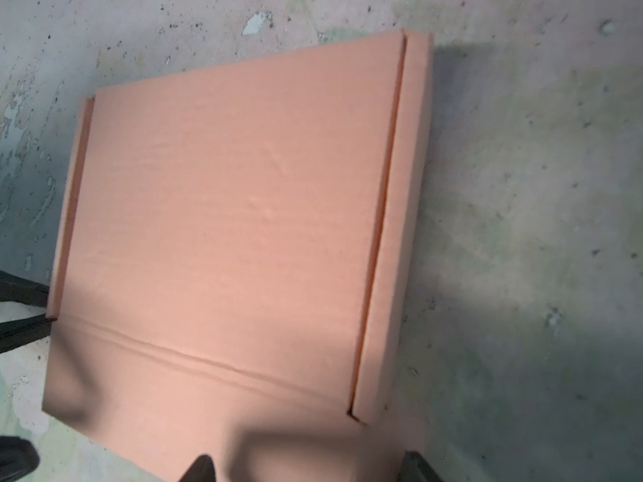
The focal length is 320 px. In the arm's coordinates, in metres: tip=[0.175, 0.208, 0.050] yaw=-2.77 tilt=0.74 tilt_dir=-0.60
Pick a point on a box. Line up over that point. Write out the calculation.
Box: pixel (234, 226)
Spot straight below the gripper: (299, 470)
Error right in the picture ≈ -0.022 m
Error up in the picture ≈ 0.071 m
Picture right, in the arm's axes = (cos(yaw), sin(yaw)) = (cos(-2.77), sin(-2.77)) = (-0.932, -0.363)
Picture up, in the arm's axes = (-sin(yaw), cos(yaw)) = (0.363, -0.932)
Move = error right × picture right + error up × picture up = -0.022 × (-0.932, -0.363) + 0.071 × (0.363, -0.932) = (0.046, -0.058) m
Goal = tip + move = (0.175, 0.208) + (0.046, -0.058) = (0.221, 0.150) m
Distance to move = √(0.046² + (-0.058)²) = 0.074 m
Lined up before moving (within 0.02 m)? 0.074 ≥ 0.02, so no
